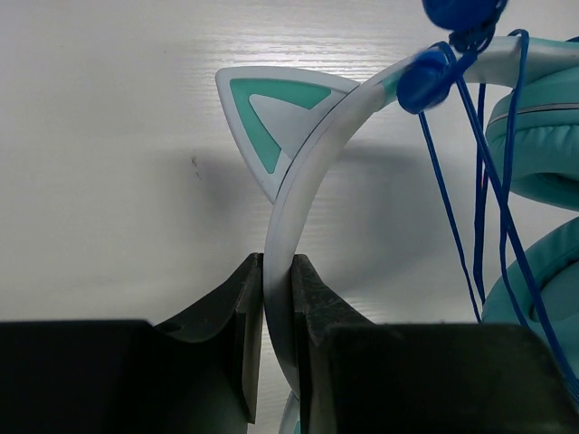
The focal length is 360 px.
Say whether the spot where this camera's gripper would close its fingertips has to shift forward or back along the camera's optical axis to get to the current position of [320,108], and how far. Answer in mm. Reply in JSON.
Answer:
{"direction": "back", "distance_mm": 28}

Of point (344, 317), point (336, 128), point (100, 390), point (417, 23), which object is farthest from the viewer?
point (417, 23)

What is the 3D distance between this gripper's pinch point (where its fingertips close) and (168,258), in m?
0.079

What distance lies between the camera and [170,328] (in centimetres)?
7.1

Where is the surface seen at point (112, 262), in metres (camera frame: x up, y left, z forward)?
(-0.022, 0.097, 0.191)

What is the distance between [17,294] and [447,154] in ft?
0.866

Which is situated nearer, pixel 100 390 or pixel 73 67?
pixel 100 390

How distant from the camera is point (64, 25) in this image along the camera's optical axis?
174 mm

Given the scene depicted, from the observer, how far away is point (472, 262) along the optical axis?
0.246 meters

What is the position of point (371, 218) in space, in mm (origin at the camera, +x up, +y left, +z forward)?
(2, -50, 225)

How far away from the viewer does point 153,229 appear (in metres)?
0.194

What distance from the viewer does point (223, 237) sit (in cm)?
20.4

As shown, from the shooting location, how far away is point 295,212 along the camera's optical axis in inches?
4.70

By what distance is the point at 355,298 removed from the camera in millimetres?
228

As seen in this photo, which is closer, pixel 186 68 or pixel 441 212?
pixel 186 68

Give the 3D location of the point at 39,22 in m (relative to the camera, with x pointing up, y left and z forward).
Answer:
(0.098, 0.124, 0.172)

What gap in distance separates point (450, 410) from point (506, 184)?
0.133m

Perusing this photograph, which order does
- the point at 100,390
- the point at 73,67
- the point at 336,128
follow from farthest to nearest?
1. the point at 73,67
2. the point at 336,128
3. the point at 100,390

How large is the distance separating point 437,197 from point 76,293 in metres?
0.224

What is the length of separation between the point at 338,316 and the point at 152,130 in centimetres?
15.5

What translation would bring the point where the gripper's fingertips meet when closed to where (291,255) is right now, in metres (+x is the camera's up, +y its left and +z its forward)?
(0.005, -0.006, -0.026)

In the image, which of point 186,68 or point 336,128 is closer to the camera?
point 336,128

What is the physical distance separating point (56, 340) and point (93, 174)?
0.577 ft

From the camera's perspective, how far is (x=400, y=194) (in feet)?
0.748

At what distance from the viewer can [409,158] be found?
227mm

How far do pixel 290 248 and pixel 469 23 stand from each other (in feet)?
0.289

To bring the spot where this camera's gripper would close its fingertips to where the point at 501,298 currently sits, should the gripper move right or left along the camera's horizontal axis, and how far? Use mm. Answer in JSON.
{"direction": "right", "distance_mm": 94}
